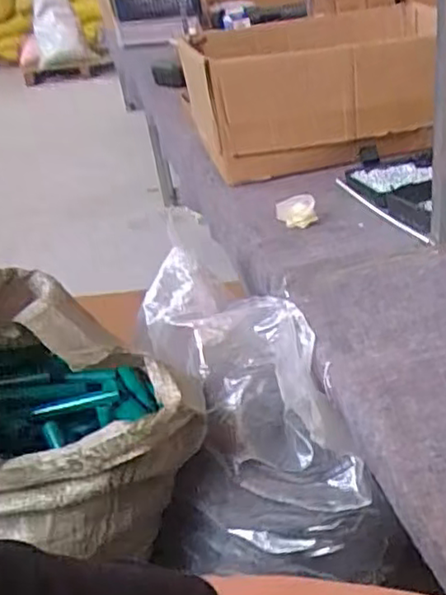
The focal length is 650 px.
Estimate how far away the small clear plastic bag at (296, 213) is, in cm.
93.1
